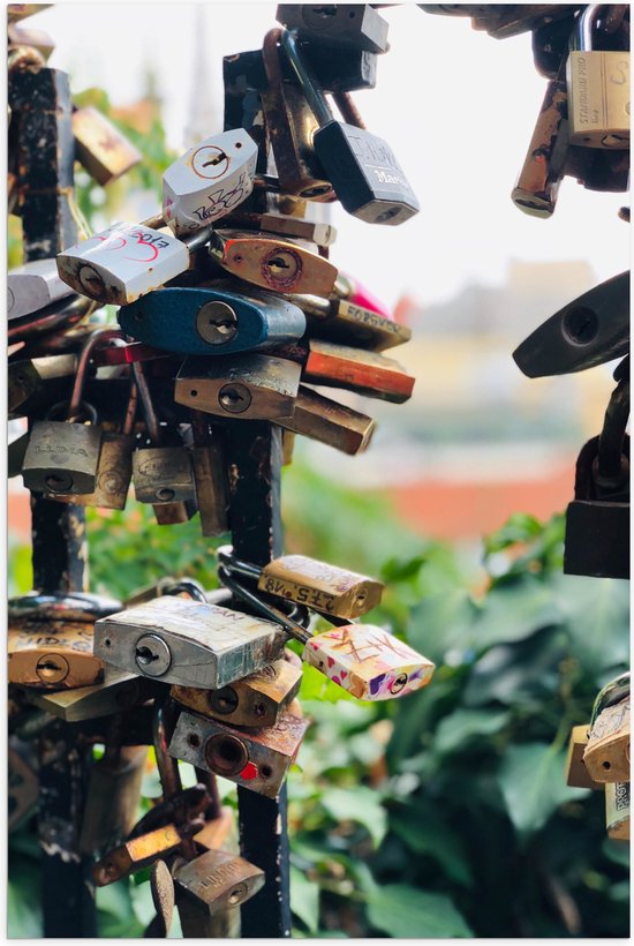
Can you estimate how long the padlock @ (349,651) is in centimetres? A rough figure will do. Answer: 7
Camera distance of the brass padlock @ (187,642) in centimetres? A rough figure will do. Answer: 44
